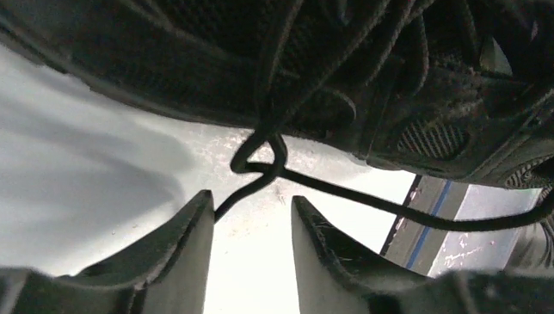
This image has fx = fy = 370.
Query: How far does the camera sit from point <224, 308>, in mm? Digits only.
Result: 196
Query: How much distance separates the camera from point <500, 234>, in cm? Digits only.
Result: 58.8
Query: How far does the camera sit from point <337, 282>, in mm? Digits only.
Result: 66
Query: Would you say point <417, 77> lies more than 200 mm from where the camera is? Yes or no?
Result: no
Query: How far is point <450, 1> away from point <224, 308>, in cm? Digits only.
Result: 17.3
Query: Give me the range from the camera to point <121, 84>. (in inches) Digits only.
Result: 2.9
